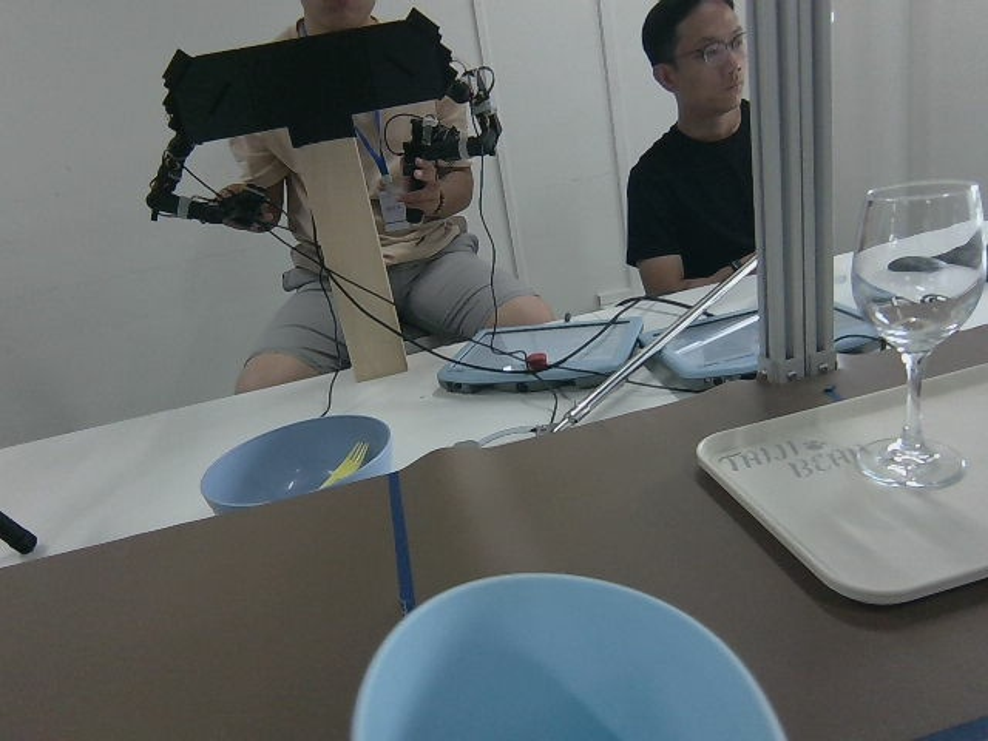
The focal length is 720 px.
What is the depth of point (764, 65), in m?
0.589
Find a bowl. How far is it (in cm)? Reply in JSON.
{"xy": [283, 463], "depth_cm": 80.9}
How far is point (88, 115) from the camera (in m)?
2.129
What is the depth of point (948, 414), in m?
0.571
